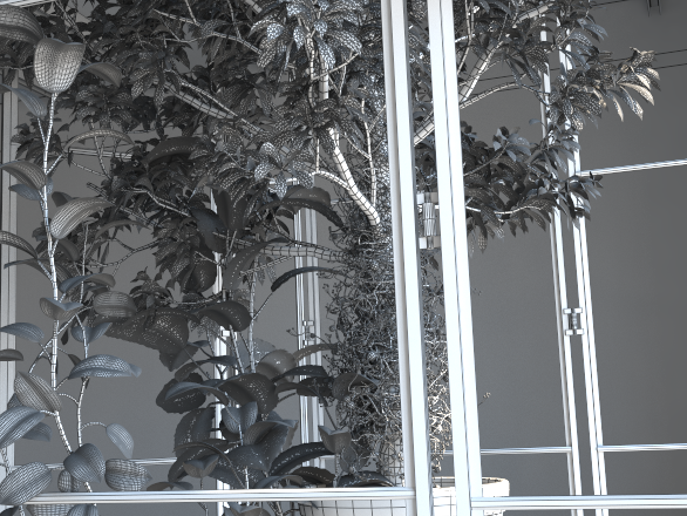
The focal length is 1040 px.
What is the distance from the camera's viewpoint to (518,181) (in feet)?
11.1

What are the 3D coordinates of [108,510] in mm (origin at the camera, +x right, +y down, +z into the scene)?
(-1960, 2106, 8635)

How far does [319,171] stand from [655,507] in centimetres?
120

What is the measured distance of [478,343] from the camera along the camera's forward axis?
783cm

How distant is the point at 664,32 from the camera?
7.71m

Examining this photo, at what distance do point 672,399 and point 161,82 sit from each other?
5574mm

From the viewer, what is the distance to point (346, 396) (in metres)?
2.75

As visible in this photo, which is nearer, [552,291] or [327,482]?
[327,482]

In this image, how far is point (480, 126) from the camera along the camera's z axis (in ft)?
26.5

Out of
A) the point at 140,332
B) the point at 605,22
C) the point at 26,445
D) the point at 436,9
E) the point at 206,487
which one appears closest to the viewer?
the point at 436,9

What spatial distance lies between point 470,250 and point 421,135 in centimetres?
80

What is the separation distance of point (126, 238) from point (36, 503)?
6913mm

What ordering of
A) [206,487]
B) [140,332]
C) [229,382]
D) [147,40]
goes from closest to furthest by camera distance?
[147,40], [229,382], [140,332], [206,487]

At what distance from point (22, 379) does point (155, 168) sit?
1.27 metres

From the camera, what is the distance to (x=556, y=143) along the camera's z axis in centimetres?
372

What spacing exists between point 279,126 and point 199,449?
44.0 inches

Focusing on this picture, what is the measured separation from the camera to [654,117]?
301 inches

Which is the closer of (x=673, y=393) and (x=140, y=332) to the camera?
(x=140, y=332)

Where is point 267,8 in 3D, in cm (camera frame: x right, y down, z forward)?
(-15, -51, 212)

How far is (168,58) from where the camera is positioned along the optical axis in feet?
8.90

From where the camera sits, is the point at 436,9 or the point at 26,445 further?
the point at 26,445

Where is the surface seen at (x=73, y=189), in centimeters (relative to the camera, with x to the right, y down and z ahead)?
(-240, -61, 919)

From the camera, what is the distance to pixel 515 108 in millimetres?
7992
